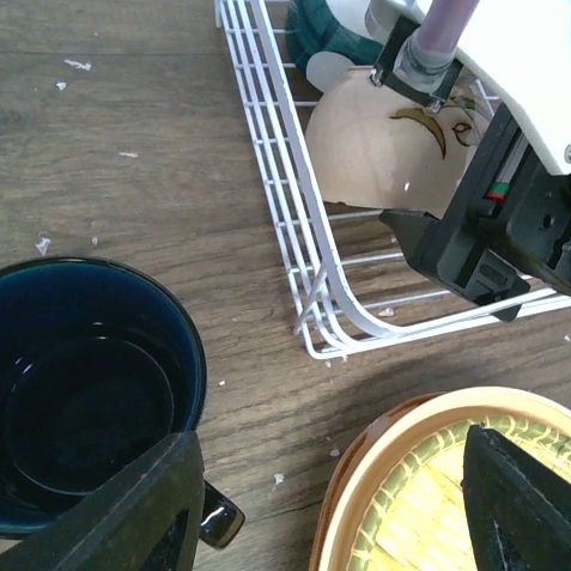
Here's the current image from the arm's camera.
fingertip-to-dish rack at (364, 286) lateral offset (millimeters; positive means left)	-21
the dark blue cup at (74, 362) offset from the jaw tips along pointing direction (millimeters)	114
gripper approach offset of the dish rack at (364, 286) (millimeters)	197
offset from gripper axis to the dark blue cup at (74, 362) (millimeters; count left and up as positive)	[122, -53]
